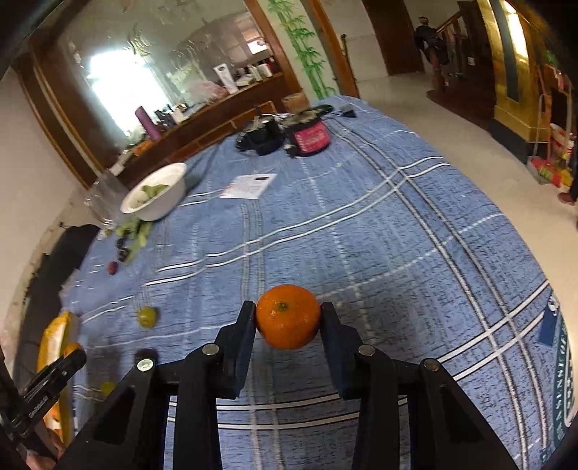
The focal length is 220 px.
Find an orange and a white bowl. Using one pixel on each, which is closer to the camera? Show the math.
Orange: pixel (288, 310), depth ~ 10.1 cm
White bowl: pixel (171, 175), depth ~ 39.1 cm
Compare the depths: 10.1 < 39.1
Closer: orange
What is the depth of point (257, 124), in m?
0.330
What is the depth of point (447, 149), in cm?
124.5
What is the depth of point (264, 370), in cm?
13.8
